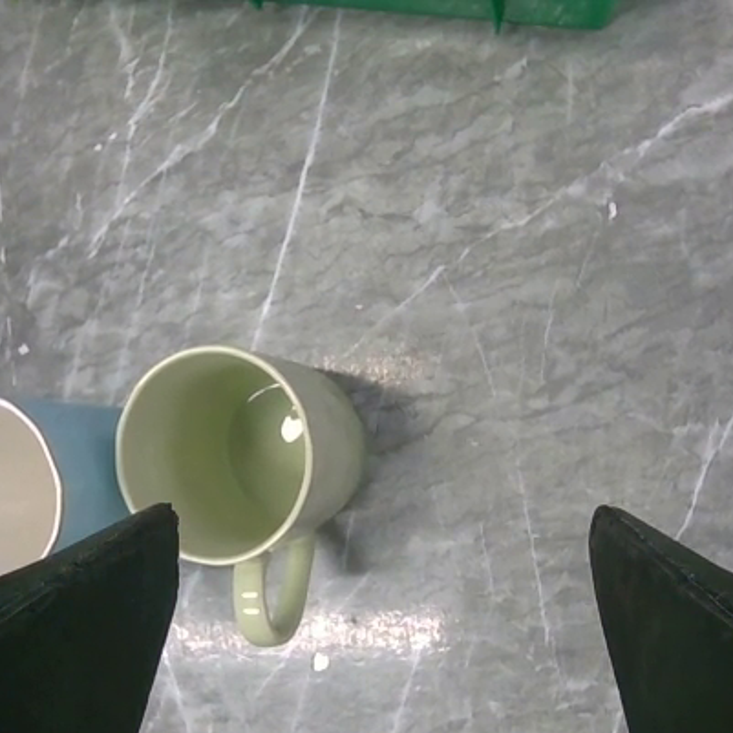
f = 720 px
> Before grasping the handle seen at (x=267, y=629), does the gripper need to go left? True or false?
true
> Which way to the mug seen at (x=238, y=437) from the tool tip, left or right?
left
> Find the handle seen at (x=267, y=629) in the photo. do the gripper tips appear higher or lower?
higher
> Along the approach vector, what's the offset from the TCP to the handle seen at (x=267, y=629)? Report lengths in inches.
1.8 inches
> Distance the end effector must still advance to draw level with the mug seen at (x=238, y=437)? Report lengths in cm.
15.6 centimeters
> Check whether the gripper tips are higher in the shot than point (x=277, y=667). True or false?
true
